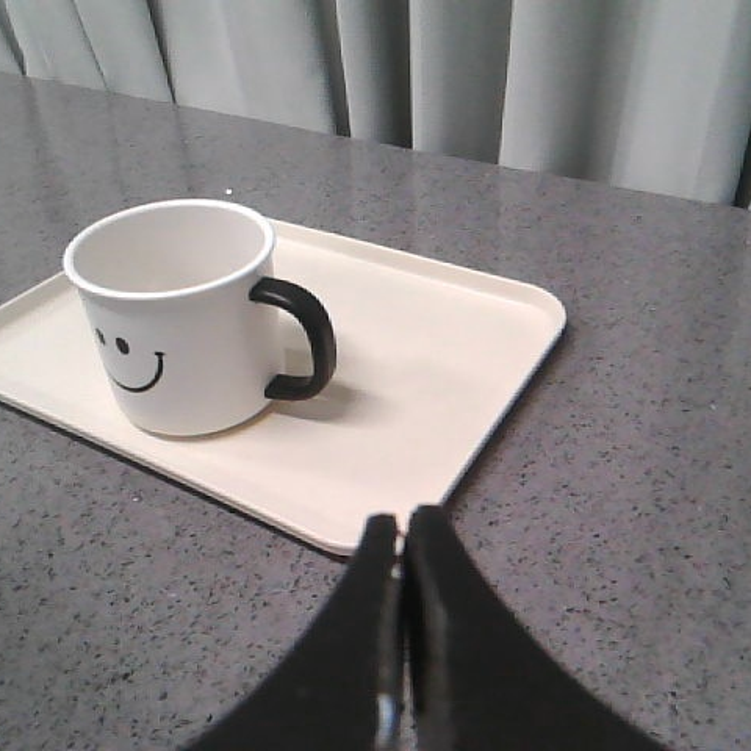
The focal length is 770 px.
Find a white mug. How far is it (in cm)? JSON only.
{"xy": [180, 296], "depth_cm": 32.2}
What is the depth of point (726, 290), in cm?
48.2
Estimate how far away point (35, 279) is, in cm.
51.6
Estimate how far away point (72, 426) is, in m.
0.38
